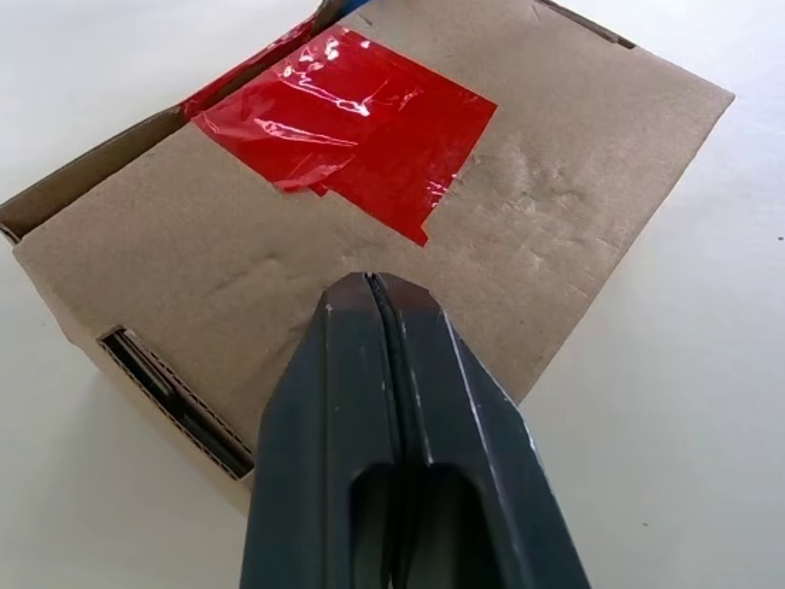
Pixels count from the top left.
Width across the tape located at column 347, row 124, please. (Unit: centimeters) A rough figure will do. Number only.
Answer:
5
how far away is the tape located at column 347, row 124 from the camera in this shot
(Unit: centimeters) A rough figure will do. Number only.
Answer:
13
